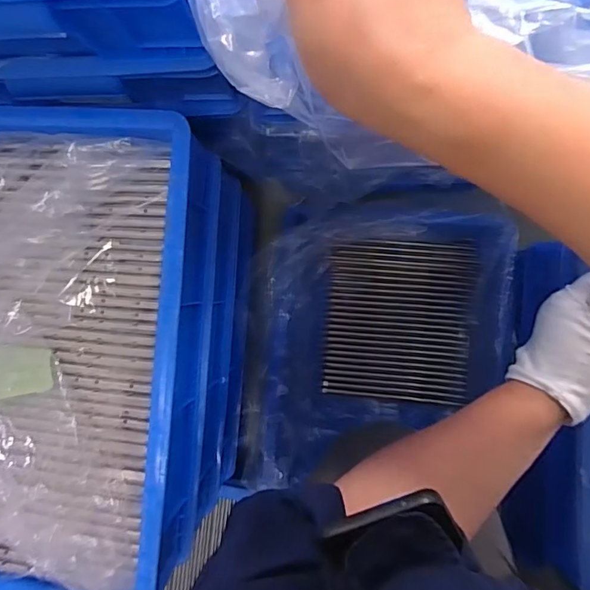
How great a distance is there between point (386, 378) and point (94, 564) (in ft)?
1.64

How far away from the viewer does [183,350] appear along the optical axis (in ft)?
1.44

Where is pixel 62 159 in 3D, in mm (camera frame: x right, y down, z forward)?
(-187, -109, 360)

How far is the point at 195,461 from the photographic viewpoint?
470 mm

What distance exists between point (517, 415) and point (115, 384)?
0.31m

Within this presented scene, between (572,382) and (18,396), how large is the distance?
17.19 inches

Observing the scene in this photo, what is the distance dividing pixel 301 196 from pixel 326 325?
0.25m

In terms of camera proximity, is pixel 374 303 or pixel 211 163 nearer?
pixel 211 163

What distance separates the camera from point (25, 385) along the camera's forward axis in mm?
395

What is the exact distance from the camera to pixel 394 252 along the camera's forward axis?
73.8 cm

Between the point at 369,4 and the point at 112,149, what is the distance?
0.837 feet

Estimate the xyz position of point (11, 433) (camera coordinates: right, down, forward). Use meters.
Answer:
(-0.227, 0.109, 0.377)

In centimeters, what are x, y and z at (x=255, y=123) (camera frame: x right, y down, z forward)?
(-4.0, -17.3, 45.7)

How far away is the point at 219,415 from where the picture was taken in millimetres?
574

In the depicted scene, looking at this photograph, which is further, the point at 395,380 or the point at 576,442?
the point at 395,380

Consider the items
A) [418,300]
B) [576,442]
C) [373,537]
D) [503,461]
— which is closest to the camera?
[373,537]

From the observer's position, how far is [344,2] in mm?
187

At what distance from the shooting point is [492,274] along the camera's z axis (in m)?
0.65

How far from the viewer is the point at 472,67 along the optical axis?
0.588 feet

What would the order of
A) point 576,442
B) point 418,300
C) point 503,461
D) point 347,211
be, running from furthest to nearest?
1. point 418,300
2. point 347,211
3. point 576,442
4. point 503,461

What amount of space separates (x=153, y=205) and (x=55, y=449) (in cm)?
21.0

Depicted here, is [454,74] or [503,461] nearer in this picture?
[454,74]

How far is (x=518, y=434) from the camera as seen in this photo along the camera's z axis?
0.37 m
